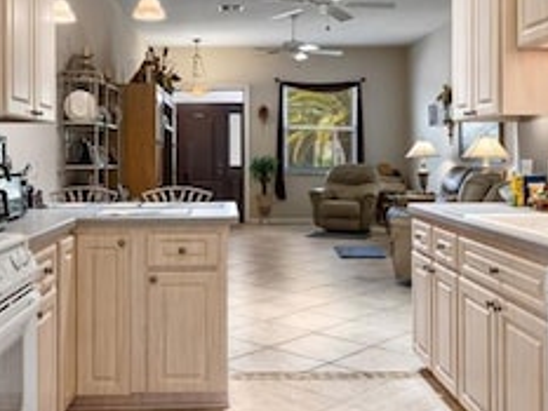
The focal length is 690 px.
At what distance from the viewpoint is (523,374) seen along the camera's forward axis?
2.45 meters

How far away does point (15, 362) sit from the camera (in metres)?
2.12

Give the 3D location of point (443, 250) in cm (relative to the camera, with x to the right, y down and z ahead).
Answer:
(78, 20, 327)

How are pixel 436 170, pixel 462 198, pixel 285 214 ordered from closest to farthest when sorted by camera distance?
pixel 462 198 < pixel 436 170 < pixel 285 214

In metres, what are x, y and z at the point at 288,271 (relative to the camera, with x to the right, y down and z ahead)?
(0.13, 0.64, 6.91)

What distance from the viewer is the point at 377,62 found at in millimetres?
11129

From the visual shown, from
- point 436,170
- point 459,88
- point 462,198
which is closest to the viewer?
point 459,88

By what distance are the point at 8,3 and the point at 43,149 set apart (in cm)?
177

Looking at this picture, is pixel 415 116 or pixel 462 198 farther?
pixel 415 116

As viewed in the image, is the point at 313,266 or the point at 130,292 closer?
the point at 130,292

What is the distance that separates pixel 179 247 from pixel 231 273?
3.68 metres

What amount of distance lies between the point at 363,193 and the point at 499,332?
6913 millimetres

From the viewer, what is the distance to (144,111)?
7.14 meters

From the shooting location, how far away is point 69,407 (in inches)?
124

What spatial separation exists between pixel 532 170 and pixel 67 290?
2.52 m

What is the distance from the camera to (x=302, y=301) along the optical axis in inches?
218

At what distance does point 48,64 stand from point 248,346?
2.05m

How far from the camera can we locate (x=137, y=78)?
7346mm

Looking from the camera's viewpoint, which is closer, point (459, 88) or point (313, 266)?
point (459, 88)

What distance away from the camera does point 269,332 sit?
15.2ft

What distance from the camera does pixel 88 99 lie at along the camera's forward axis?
16.9ft

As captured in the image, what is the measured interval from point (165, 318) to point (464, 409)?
1.39m

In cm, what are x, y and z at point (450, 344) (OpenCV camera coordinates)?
(79, 62, 321)
